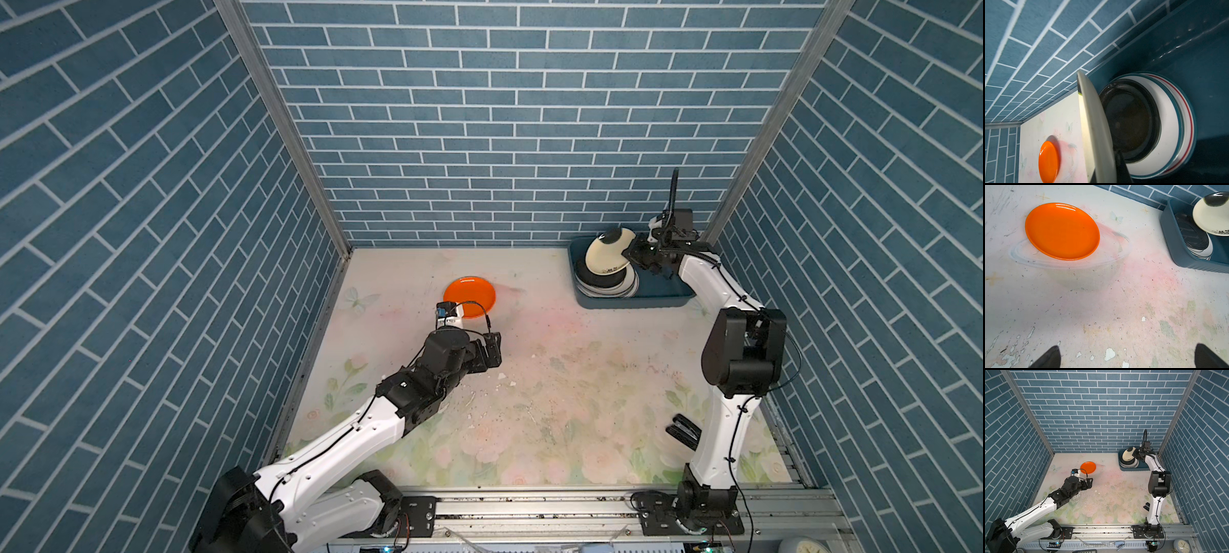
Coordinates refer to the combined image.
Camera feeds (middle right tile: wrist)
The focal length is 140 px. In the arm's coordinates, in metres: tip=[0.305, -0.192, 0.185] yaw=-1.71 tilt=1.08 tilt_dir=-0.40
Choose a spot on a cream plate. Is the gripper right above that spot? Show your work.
Cream plate: pixel (1214, 217)
Where the gripper would land: (1079, 358)
Gap right in the picture ≈ 0.304 m
Gap up in the picture ≈ 0.329 m
Picture right, in the arm's axes = (cos(yaw), sin(yaw)) = (cos(-1.71), sin(-1.71)) = (-0.139, -0.990)
Picture up, in the arm's axes = (-sin(yaw), cos(yaw)) = (0.990, -0.139)
Move = gap right · picture right + gap up · picture up = 0.304 · (-0.139, -0.990) + 0.329 · (0.990, -0.139) = (0.283, -0.347) m
Target = tip + move = (0.305, -0.192) + (0.283, -0.347) = (0.588, -0.539) m
Distance to move = √(0.283² + (-0.347)²) = 0.448 m
Lined up (within 0.02 m)? 0.448 ≥ 0.02, so no
